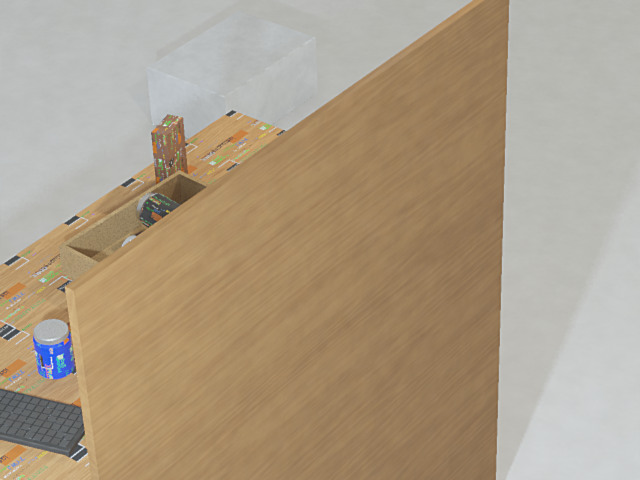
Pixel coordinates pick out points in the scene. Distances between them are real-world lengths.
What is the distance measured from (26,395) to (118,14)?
343.7cm

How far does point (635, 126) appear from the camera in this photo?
20.694 ft

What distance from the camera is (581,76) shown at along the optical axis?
6.584 metres

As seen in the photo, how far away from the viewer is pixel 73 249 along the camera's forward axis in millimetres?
4135

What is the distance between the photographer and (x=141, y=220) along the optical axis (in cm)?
424.5

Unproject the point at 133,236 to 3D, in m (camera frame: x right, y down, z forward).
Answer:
(-0.409, -0.008, 4.161)

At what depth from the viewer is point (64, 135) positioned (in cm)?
637.9

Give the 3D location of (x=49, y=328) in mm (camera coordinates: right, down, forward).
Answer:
(-550, 180, 3858)

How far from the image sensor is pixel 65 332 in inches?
151.41

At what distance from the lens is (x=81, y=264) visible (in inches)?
162.29

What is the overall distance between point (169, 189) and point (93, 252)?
0.821 feet

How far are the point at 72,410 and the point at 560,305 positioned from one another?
211.6cm

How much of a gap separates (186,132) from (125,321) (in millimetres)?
3065

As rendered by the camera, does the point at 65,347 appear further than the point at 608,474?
No

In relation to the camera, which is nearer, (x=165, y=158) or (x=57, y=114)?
(x=165, y=158)

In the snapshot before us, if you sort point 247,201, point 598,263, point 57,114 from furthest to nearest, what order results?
1. point 57,114
2. point 598,263
3. point 247,201

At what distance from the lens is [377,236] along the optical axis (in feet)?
12.822
